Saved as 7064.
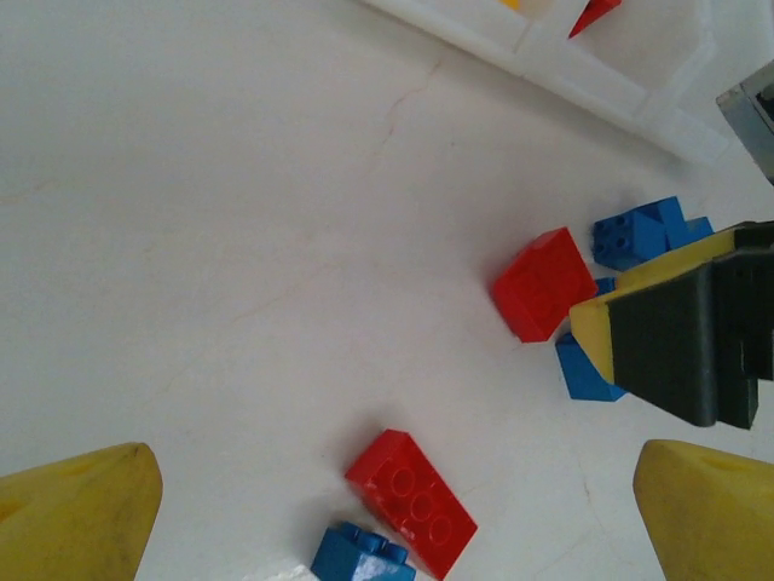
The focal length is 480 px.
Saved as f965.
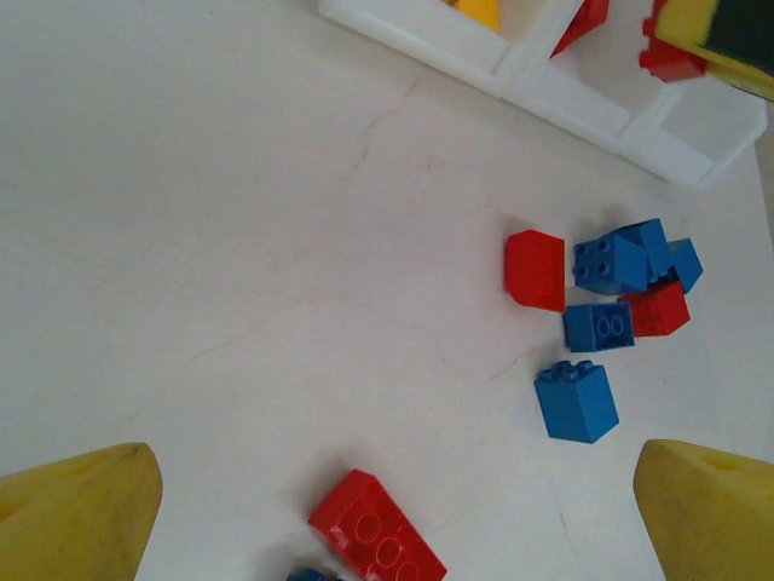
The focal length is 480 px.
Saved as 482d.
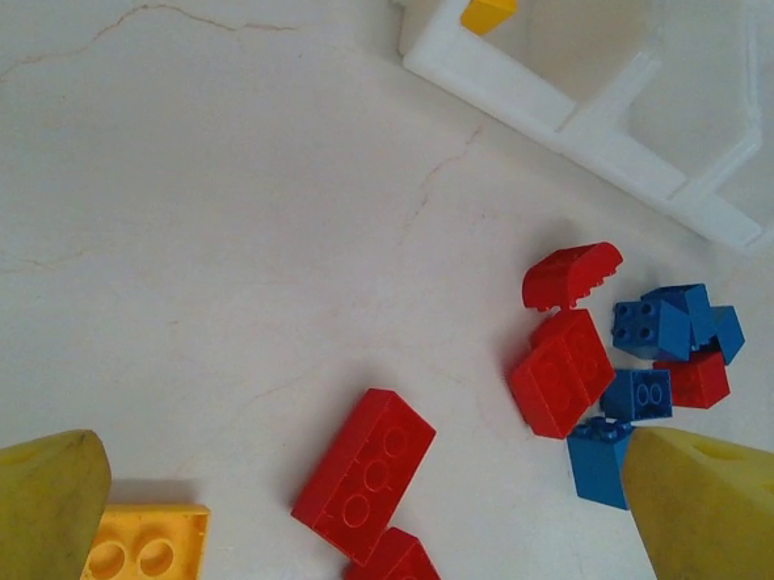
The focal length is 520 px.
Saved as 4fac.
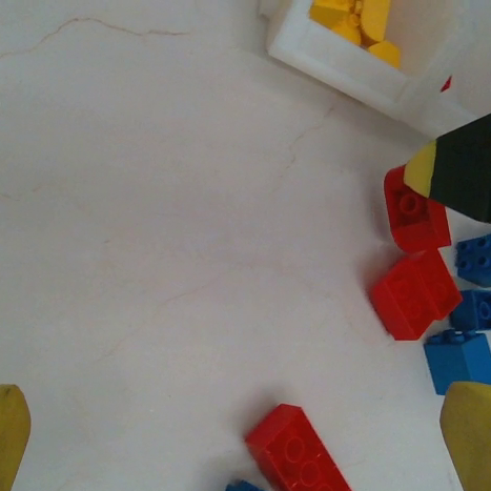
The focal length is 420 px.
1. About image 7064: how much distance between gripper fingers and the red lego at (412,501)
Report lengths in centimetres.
~13.6 cm
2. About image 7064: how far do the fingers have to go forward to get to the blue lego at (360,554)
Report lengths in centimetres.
~5.5 cm
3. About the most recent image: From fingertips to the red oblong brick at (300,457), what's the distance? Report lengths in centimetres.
~15.0 cm
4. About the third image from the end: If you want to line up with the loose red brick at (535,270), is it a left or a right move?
right
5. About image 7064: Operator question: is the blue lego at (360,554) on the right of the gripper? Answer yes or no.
no
